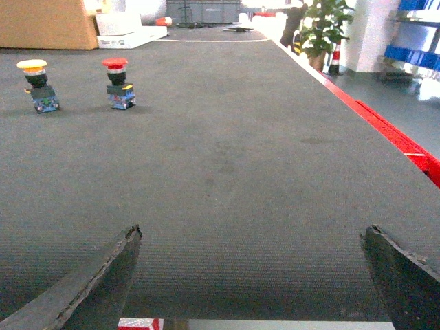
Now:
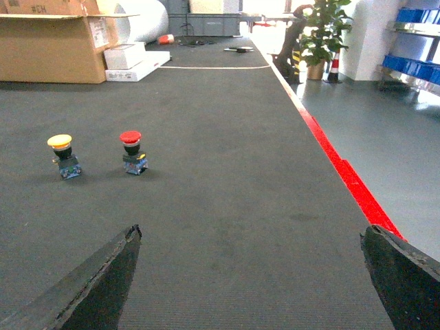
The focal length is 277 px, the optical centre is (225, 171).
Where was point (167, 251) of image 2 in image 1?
[152, 168]
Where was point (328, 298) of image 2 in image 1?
[354, 209]
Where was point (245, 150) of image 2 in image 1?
[246, 94]
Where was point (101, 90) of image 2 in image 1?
[91, 54]
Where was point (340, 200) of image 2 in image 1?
[357, 129]
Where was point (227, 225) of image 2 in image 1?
[225, 147]
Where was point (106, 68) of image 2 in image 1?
[98, 34]
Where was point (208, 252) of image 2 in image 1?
[202, 169]
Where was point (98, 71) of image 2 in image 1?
[89, 35]
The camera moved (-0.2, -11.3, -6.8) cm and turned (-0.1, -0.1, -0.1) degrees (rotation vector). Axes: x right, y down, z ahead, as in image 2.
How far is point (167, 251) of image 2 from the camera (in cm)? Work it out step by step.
Match in image 1: (152, 168)
Lens distortion: small
Without the rotation = (152, 168) rotated by (0.1, 0.1, 0.1) degrees = (153, 167)
Shift in y = 167 - 251 = -84 px
Pixels from centre = 167 - 171 = -4 px
Depth = (focal length × move down - pixels from centre × move ahead) / shift = (277 × (-11.3) - (-4) × (-6.8)) / (-84) = (-3130.1 - 27.2) / (-84) = -3157.3 / (-84) = 37.6 cm
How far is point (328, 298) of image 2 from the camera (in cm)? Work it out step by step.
Match in image 1: (354, 209)
Lens distortion: small
Without the rotation = (354, 209) rotated by (0.1, 0.1, 0.1) degrees = (354, 209)
Shift in y = 209 - 298 = -89 px
Pixels from centre = 209 - 171 = 38 px
Depth = (focal length × move down - pixels from centre × move ahead) / shift = (277 × (-11.3) - 38 × (-6.8)) / (-89) = (-3130.1 - (-258.4)) / (-89) = -2871.7 / (-89) = 32.3 cm
